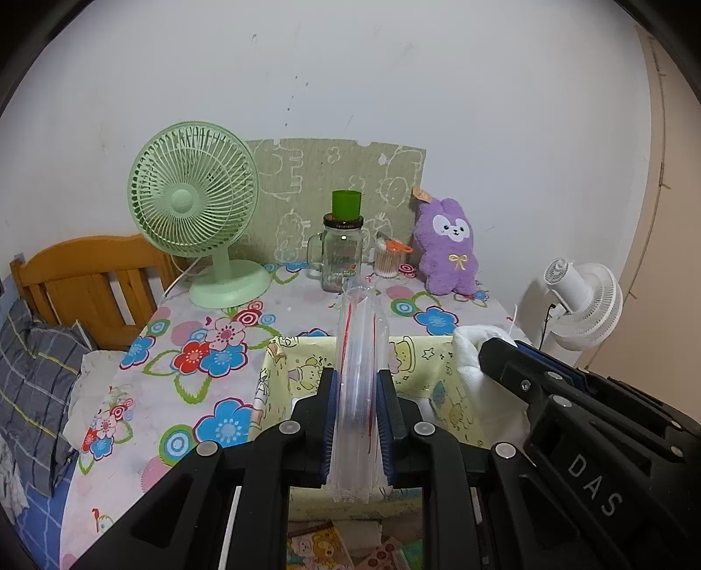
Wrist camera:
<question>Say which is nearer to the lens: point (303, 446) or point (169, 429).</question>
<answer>Point (303, 446)</answer>
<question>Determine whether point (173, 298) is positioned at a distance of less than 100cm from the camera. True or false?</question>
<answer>True</answer>
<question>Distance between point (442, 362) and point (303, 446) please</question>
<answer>23.8cm</answer>
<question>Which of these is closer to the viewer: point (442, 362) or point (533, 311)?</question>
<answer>Point (442, 362)</answer>
